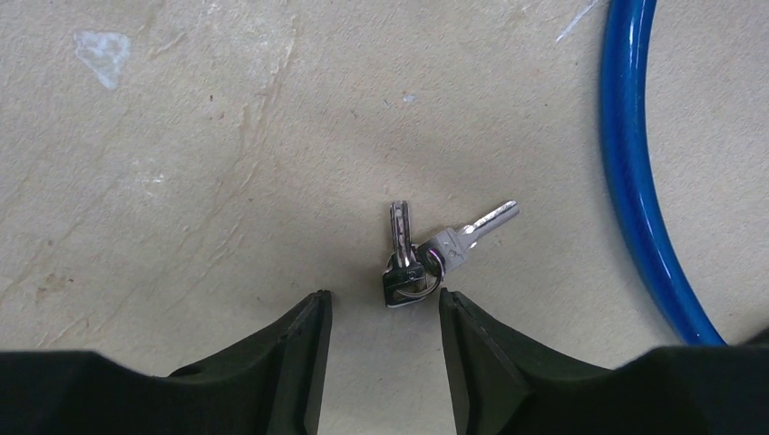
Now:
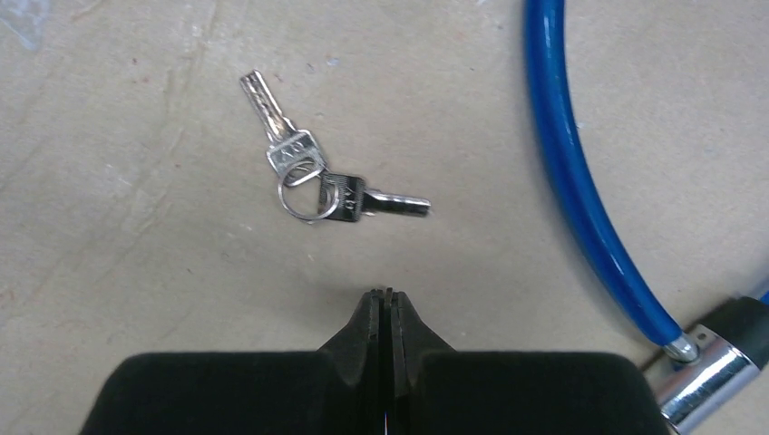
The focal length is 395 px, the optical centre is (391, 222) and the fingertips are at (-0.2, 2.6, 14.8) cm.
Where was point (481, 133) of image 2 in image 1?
[550, 167]
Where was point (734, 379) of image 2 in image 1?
out of view
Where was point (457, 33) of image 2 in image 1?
[534, 70]
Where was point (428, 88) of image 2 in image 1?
[502, 123]
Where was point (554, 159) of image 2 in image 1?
[624, 195]
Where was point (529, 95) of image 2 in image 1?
[601, 130]
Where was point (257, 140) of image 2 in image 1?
[331, 175]
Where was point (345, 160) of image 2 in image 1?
[416, 194]
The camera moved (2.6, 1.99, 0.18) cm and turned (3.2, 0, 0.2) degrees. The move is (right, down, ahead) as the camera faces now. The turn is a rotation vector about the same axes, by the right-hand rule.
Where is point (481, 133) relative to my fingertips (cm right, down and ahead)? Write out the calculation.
Match in image 1: (550, 167)
Lens distortion: small
With the camera's turn undone = (550, 167) rotated by (-3.2, 0, -0.2) degrees = (549, 189)
Parallax in x = 549 - 481 = 68 px
Pixels from centre = 549 - 391 = 158 px
Depth = (focal length * move right - pixels from centre * move ahead) / parallax = (395 * 2.6 - 158 * 0.18) / 68 = (1027 - 28.44) / 68 = 998.56 / 68 = 14.7 cm
Right of the camera = (x - centre x) * depth / focal length = (481 - 391) * 14.7 / 395 = 3.3 cm
Down from the camera = (y - centre y) * depth / focal length = (133 - 222) * 14.7 / 395 = -3.3 cm
Offset = (right, down, depth) - fingertips = (3.3, -3.3, 14.7) - (-0.2, 2.6, 14.8) = (3.5, -5.9, -0.1) cm
Between the fingers? no
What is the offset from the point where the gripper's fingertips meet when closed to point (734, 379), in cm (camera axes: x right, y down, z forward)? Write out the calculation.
Match in image 1: out of view, so can't triangulate
Depth ≈ 15.1 cm
Right of the camera ≈ 13.3 cm
Down from the camera ≈ 6.1 cm
Offset = (right, down, depth) - fingertips = (13.3, 6.1, 15.1) - (-0.2, 2.6, 14.8) = (13.5, 3.5, 0.3) cm
Between the fingers? no
